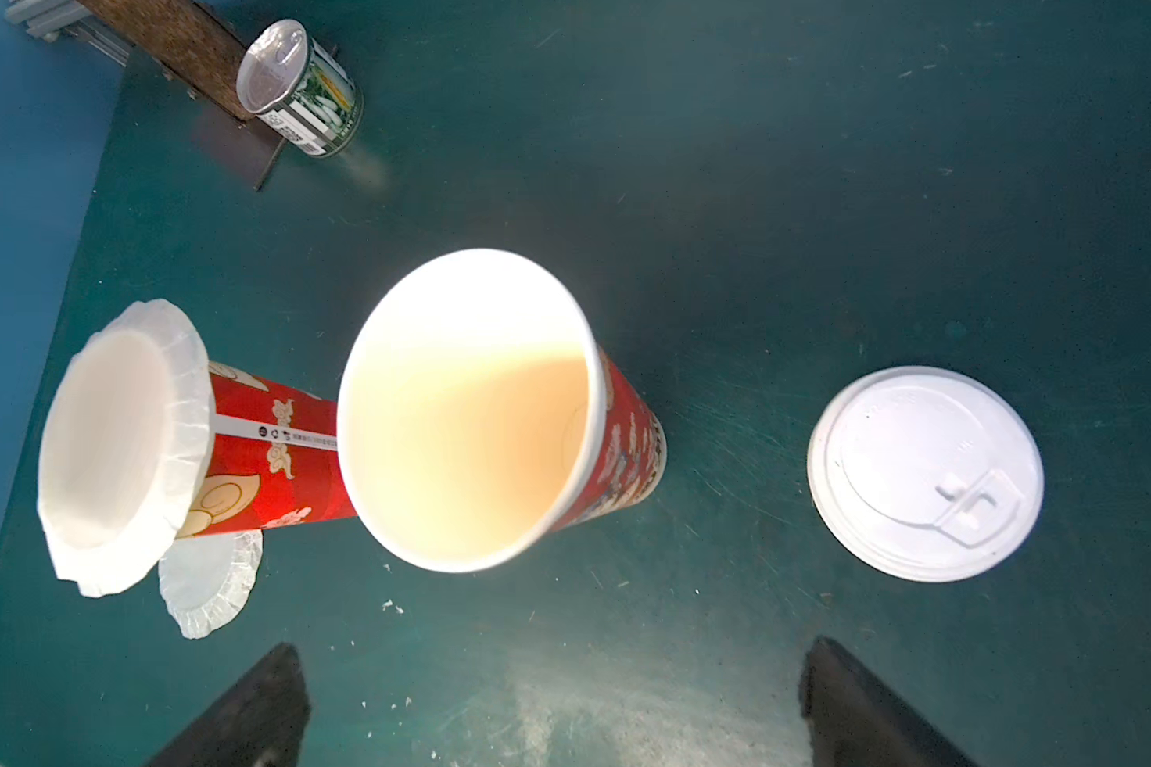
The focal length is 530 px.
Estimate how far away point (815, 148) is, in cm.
29.9
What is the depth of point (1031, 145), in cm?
25.9
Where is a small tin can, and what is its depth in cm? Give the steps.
Position in the image: (299, 91)
Edges: (267, 123), (334, 60)
Size in pixels = √((334 - 267)² + (123 - 60)²) = 92 px
True size ≈ 7.1 cm
Depth = focal length × true size / size in pixels = 530 × 7.1 / 92 = 40.9 cm
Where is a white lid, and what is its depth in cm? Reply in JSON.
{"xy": [924, 460], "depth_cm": 23.7}
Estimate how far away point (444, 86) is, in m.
0.422
